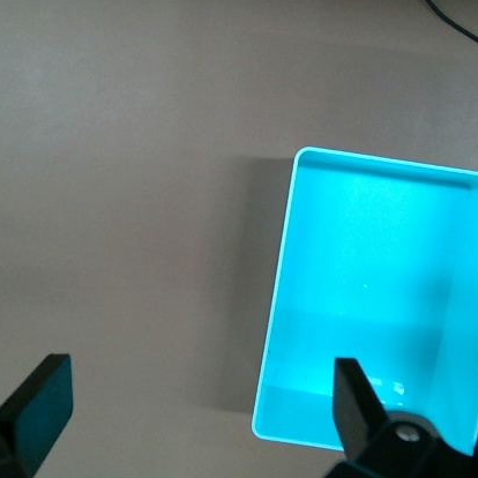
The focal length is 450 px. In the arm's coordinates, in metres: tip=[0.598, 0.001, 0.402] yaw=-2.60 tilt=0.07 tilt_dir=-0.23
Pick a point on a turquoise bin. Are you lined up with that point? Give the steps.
Turquoise bin: pixel (398, 249)
Spot straight below the gripper: (241, 230)
Error right in the picture: about 0.193 m
Error up in the picture: about -0.025 m
Picture right, in the arm's axes = (cos(yaw), sin(yaw)) = (cos(-2.60), sin(-2.60)) = (-0.857, -0.516)
Picture up, in the arm's axes = (-sin(yaw), cos(yaw)) = (0.516, -0.857)
Move = error right * picture right + error up * picture up = 0.193 * (-0.857, -0.516) + (-0.025) * (0.516, -0.857) = (-0.178, -0.078) m
Target = tip + move = (0.598, 0.001) + (-0.178, -0.078) = (0.420, -0.077) m
Length of the move = sqrt((-0.178)^2 + (-0.078)^2) = 0.194 m
Lined up (within 0.02 m)? 0.194 >= 0.02, so no
